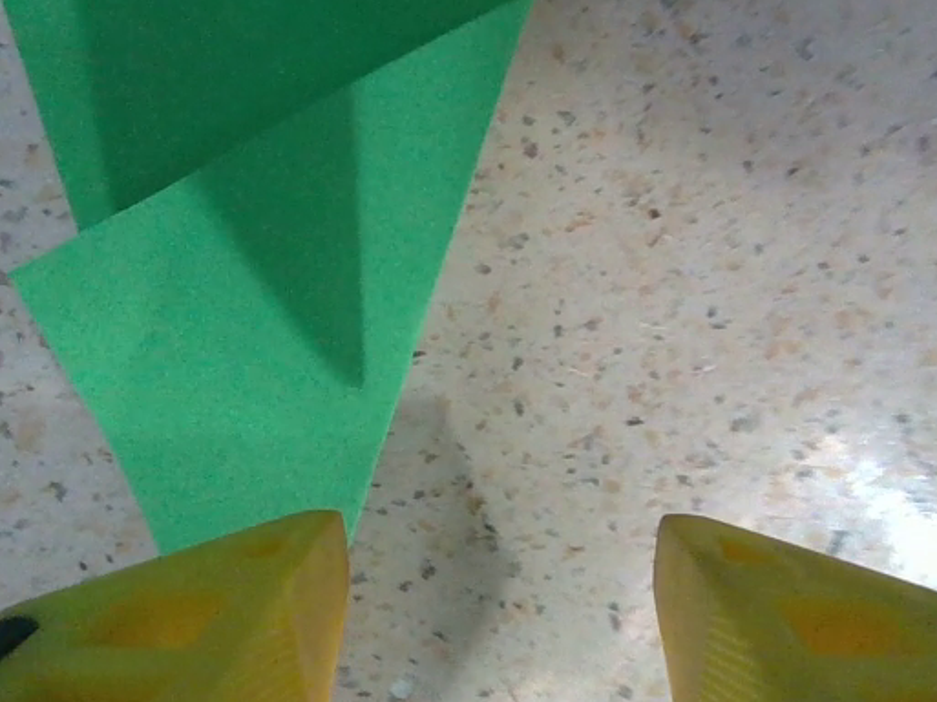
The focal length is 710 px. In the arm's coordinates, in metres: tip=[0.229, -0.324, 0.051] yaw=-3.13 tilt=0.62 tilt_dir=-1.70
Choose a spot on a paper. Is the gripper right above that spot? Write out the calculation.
Paper: pixel (267, 64)
Going straight down, the gripper lands at: (479, 505)
Error right in the picture ≈ -0.039 m
Error up in the picture ≈ 0.076 m
Picture right, in the arm's axes = (cos(yaw), sin(yaw)) = (cos(-3.13), sin(-3.13)) = (-1.000, -0.012)
Picture up, in the arm's axes = (-sin(yaw), cos(yaw)) = (0.012, -1.000)
Move = error right * picture right + error up * picture up = -0.039 * (-1.000, -0.012) + 0.076 * (0.012, -1.000) = (0.040, -0.076) m
Goal = tip + move = (0.229, -0.324) + (0.040, -0.076) = (0.269, -0.400) m
Distance to move = sqrt(0.040^2 + (-0.076)^2) = 0.086 m
Lined up (within 0.02 m)? 0.086 >= 0.02, so no
